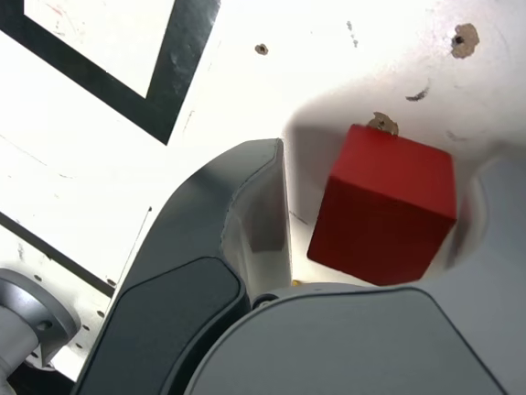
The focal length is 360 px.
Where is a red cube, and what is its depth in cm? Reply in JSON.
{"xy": [381, 207], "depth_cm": 10.7}
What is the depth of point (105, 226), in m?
0.245
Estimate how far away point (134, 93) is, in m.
0.172
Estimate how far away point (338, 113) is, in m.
0.141
